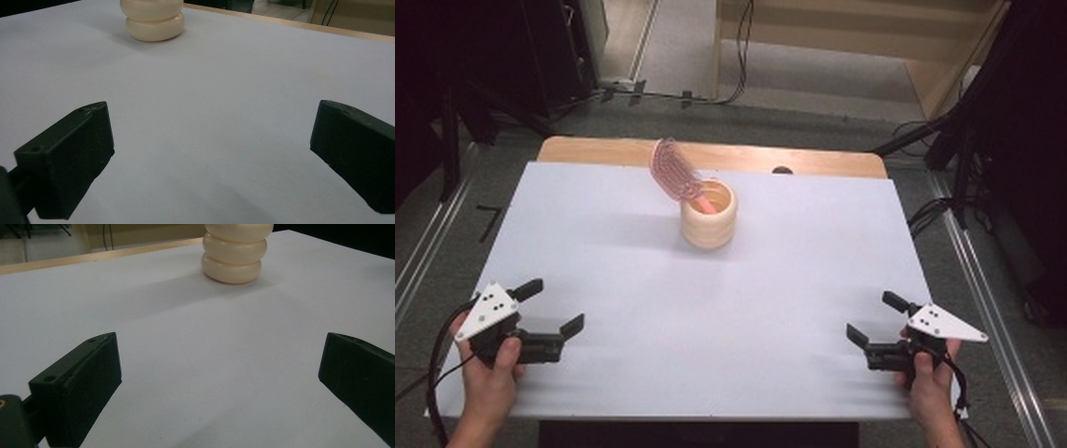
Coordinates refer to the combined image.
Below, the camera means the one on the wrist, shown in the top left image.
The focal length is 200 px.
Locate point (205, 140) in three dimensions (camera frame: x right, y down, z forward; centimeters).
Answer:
(0.7, 2.4, 17.2)

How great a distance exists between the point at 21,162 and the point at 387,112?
259 mm

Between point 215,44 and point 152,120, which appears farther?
point 215,44

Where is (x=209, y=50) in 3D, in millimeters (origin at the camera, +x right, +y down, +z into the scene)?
(18, -91, 305)

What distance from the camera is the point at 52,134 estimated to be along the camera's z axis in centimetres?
6.1

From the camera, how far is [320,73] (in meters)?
0.243

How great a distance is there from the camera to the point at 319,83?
22.7 centimetres

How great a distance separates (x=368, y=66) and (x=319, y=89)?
9.1 centimetres

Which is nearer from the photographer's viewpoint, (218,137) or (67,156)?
(67,156)

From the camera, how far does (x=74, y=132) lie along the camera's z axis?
0.209 ft

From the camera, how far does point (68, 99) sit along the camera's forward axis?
0.740ft

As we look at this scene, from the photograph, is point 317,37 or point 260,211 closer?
point 260,211

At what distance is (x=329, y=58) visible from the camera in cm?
26.9

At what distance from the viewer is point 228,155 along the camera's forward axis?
0.160 metres

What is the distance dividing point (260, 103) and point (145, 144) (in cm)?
12.0

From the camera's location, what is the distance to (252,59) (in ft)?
0.917

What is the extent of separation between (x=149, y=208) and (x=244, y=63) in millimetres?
210

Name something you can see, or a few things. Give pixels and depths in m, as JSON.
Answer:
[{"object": "holder", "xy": [154, 21], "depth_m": 0.315}]
